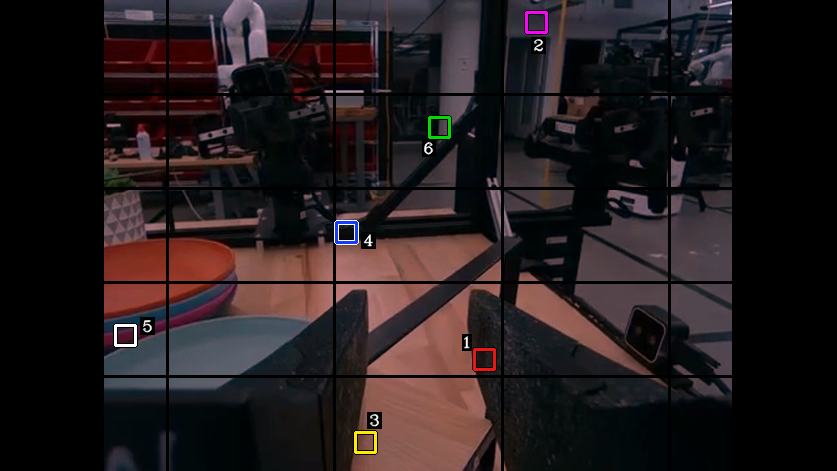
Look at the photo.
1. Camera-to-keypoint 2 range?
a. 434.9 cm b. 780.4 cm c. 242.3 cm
a
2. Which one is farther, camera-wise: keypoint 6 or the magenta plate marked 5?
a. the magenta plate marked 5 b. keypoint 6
b
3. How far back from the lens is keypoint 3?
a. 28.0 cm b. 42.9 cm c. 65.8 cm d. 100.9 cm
a
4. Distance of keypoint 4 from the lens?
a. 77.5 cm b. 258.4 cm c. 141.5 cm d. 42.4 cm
a
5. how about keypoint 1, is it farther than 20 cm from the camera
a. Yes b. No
b
